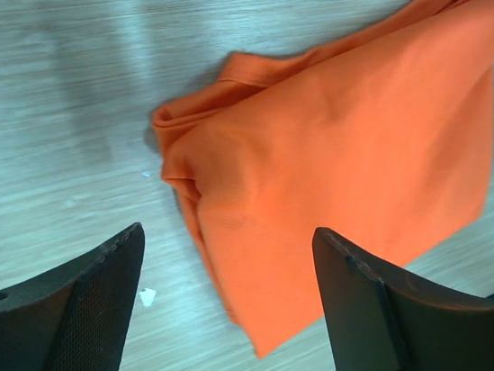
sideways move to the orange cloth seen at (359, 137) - right by 7 centimetres
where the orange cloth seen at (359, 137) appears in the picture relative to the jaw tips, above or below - above
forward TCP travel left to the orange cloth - 6 centimetres
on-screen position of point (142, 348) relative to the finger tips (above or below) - below
